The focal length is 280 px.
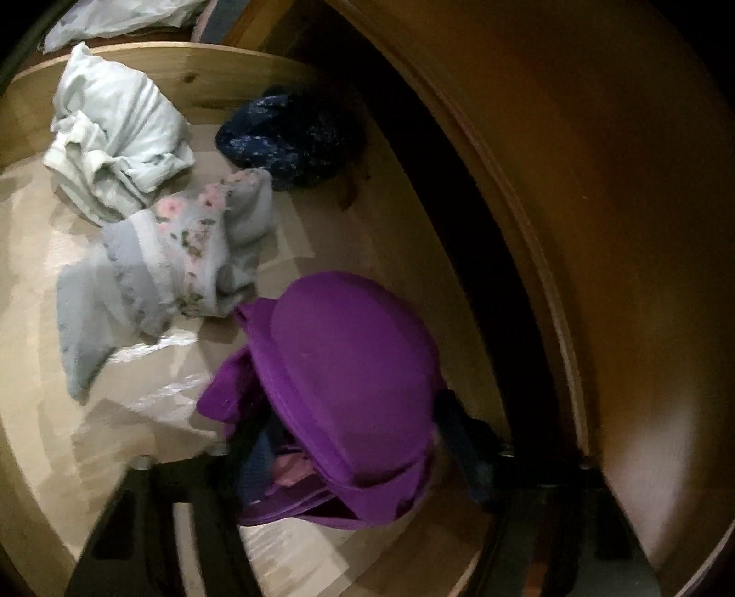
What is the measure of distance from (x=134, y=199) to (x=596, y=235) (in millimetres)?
213

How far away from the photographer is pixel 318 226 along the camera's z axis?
213mm

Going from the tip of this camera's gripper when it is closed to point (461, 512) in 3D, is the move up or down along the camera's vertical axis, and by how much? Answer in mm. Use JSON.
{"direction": "down", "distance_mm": 101}

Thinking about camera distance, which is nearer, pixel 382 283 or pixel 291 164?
pixel 291 164

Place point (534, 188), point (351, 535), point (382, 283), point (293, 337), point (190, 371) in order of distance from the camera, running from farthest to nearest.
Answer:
point (382, 283) > point (351, 535) > point (190, 371) > point (293, 337) > point (534, 188)

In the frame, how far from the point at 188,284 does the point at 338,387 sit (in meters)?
0.089

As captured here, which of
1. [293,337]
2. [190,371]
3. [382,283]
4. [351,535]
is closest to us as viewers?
[293,337]

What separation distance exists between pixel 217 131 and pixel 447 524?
334 millimetres

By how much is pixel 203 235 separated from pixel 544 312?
14.4 centimetres

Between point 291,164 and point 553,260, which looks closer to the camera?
point 553,260

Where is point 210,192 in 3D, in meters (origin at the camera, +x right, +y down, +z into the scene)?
(-0.078, -0.063, 0.119)

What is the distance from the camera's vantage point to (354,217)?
243 mm

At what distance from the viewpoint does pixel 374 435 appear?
0.303ft

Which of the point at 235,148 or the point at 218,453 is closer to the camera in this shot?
the point at 218,453

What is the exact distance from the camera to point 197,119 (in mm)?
151

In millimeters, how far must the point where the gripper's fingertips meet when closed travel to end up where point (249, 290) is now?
92

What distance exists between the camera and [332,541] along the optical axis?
0.141 m

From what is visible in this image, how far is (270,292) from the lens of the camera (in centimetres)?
17.0

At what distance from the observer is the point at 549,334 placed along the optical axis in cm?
8.0

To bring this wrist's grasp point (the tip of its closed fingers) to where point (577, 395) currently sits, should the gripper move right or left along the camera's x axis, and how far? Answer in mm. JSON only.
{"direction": "right", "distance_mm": 74}

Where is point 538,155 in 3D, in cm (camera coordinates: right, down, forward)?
(5.2, -4.8, 6.2)

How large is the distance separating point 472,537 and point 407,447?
0.368ft

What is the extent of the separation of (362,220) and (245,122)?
0.437 ft

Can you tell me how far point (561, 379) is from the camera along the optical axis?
79 mm

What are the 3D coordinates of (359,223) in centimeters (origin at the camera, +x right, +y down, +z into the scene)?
(-0.4, -8.4, 24.4)

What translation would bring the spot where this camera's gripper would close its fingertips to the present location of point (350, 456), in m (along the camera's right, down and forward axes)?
(-0.006, 0.011, -0.042)

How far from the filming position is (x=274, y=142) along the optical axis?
162 mm
